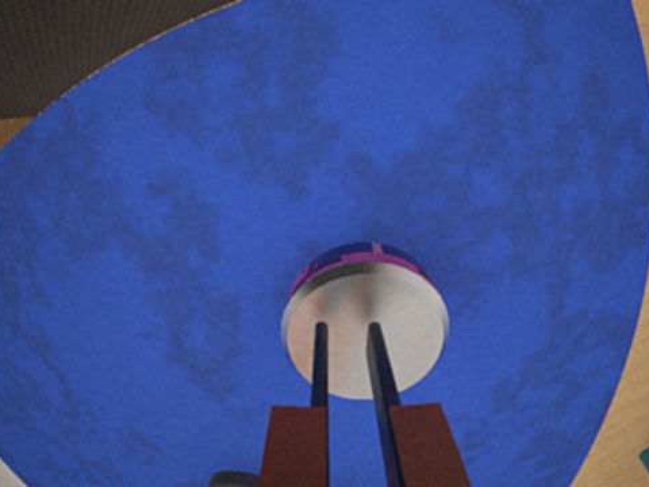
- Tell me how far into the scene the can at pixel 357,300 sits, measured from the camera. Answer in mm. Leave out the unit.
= 144
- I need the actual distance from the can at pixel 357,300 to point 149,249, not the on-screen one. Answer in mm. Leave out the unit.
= 132
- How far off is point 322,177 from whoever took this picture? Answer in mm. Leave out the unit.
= 162
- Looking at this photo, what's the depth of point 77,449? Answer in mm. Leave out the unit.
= 301
